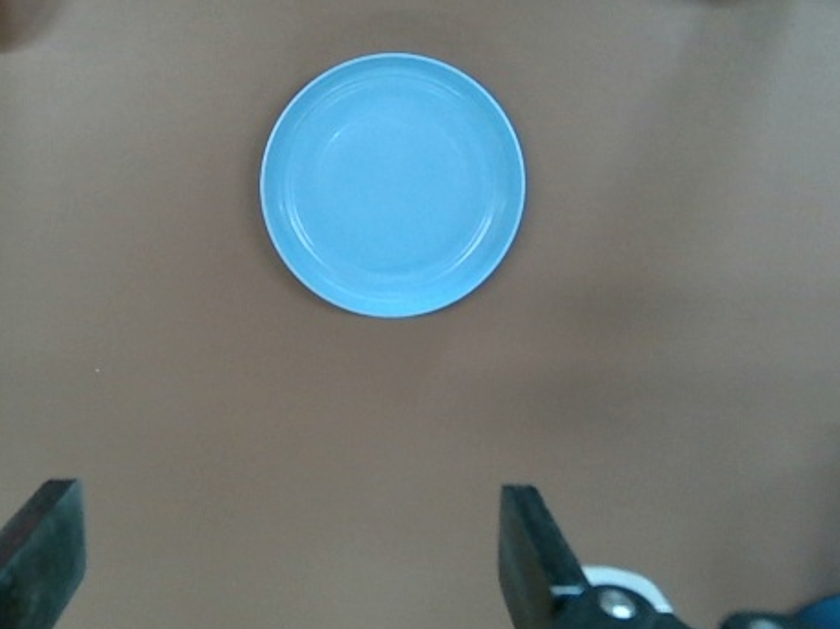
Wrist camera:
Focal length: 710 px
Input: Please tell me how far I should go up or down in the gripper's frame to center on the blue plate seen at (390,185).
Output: 6cm up
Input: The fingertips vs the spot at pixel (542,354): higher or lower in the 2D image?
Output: lower
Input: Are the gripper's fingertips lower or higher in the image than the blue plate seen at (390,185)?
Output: lower
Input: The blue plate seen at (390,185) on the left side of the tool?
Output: no
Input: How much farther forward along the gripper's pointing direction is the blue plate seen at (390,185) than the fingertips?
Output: 39cm
